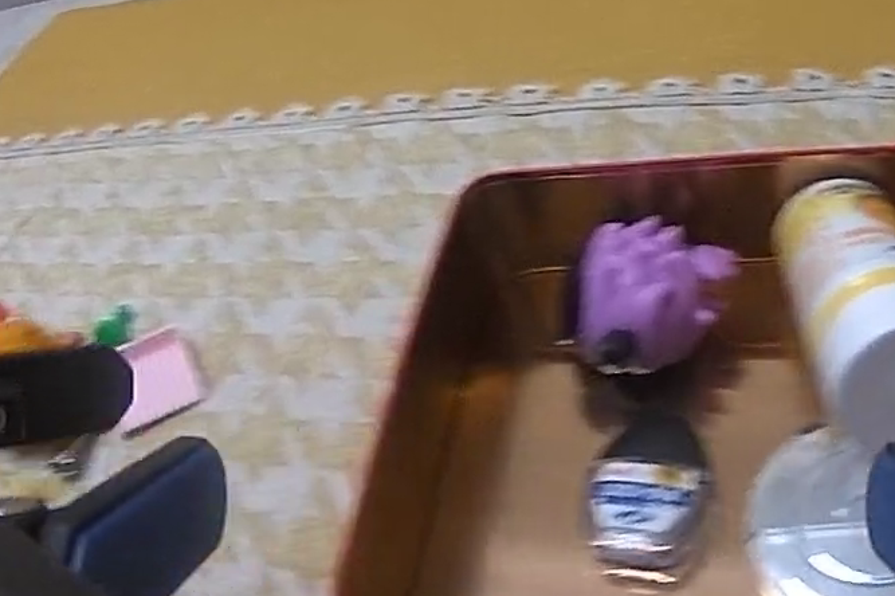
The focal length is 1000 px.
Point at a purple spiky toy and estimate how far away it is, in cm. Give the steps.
Position in the image: (650, 291)
Endpoints: (613, 377), (674, 225)
Size in the image = sqrt((674 - 613)^2 + (377 - 225)^2) = 164 px
Actual size ≈ 5.4 cm
Distance = focal length * actual size / size in the image = 1000 * 5.4 / 164 = 32.9 cm
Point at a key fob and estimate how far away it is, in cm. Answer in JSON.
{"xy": [647, 500], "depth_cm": 28.9}
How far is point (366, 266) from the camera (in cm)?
43.5
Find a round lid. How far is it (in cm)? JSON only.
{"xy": [835, 544], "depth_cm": 25.9}
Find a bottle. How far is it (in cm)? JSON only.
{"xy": [875, 316], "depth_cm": 25.5}
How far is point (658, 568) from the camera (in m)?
0.29
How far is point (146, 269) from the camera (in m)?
0.47
